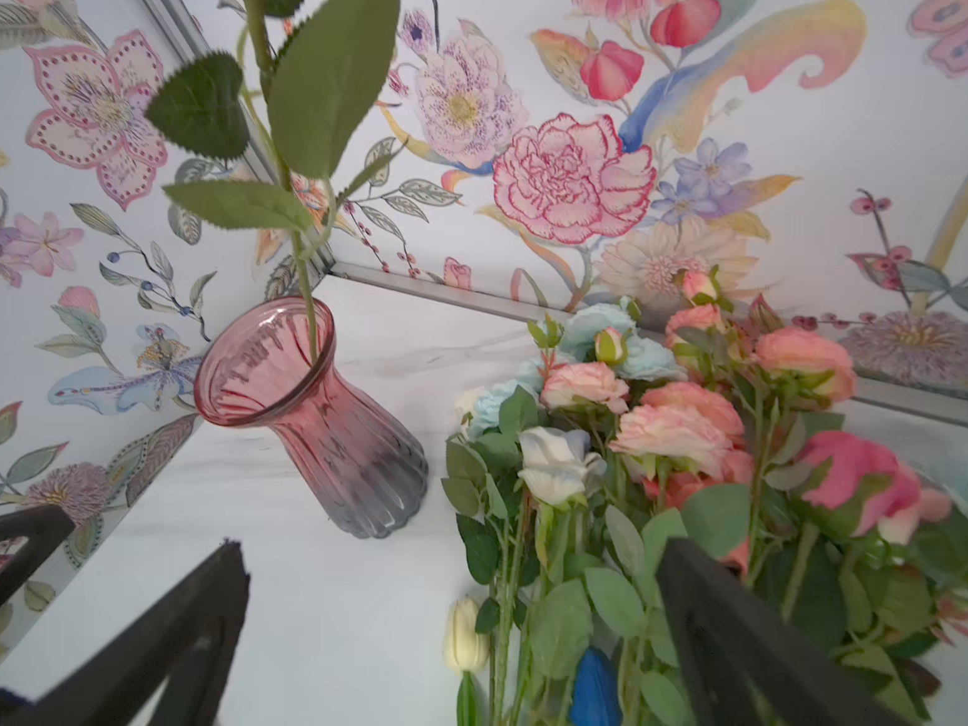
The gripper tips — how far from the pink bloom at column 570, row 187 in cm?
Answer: 36.5 centimeters.
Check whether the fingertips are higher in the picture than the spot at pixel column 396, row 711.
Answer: Yes.
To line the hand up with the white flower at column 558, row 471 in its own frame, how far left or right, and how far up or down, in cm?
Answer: 7.4 centimeters right, 12.4 centimeters down.
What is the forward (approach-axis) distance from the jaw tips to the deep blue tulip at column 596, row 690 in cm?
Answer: 8.1 centimeters.
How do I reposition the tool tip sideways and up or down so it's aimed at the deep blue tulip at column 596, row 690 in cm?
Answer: 9.0 centimeters right, 21.6 centimeters down.
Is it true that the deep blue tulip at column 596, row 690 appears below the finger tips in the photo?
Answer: Yes.
